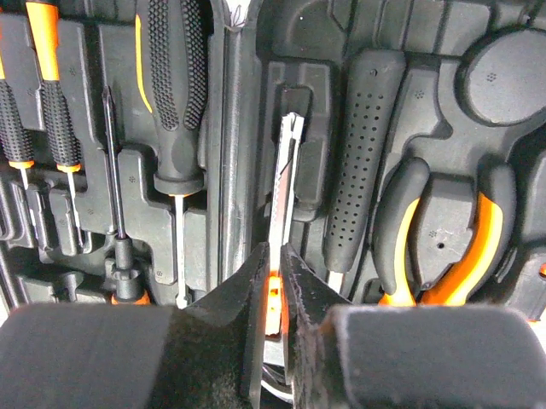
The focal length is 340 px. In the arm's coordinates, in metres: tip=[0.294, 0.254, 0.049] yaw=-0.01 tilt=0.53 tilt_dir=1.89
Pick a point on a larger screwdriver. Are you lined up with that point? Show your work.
Larger screwdriver: pixel (169, 40)
Where the gripper would land: (281, 233)
Gap right in the picture ~ -0.044 m
Gap up in the picture ~ 0.087 m
Picture right, in the arm's axes = (cos(yaw), sin(yaw)) = (cos(-0.01), sin(-0.01)) = (1.000, -0.010)
Picture up, in the arm's axes = (-sin(yaw), cos(yaw)) = (0.010, 1.000)
Move = gap right * picture right + gap up * picture up = -0.044 * (1.000, -0.010) + 0.087 * (0.010, 1.000) = (-0.043, 0.087) m
New position = tip + move = (0.294, 0.254) + (-0.043, 0.087) = (0.251, 0.341) m
Length of the move = sqrt((-0.043)**2 + 0.087**2) = 0.097 m
Lined up (within 0.02 m)? 0.097 >= 0.02, so no
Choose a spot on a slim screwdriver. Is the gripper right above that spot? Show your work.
Slim screwdriver: pixel (63, 141)
Where the gripper would land: (281, 233)
Gap right in the picture ~ -0.112 m
Gap up in the picture ~ 0.043 m
Picture right, in the arm's axes = (cos(yaw), sin(yaw)) = (cos(-0.01), sin(-0.01)) = (1.000, -0.010)
Picture up, in the arm's axes = (-sin(yaw), cos(yaw)) = (0.010, 1.000)
Move = gap right * picture right + gap up * picture up = -0.112 * (1.000, -0.010) + 0.043 * (0.010, 1.000) = (-0.112, 0.044) m
New position = tip + move = (0.294, 0.254) + (-0.112, 0.044) = (0.182, 0.298) m
Length of the move = sqrt((-0.112)**2 + 0.044**2) = 0.120 m
Lined up (within 0.02 m)? 0.120 >= 0.02, so no
